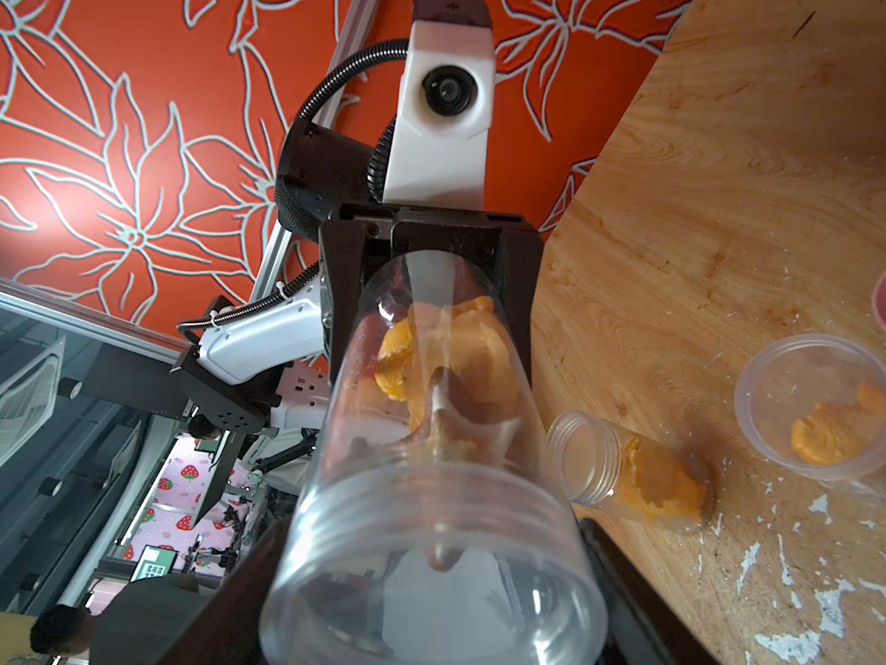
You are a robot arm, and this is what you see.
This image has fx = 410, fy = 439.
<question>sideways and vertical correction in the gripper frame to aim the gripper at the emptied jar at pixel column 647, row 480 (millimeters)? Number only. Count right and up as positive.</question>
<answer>(+160, -165)</answer>
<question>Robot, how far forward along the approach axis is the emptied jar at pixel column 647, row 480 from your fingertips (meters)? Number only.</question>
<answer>0.167</answer>
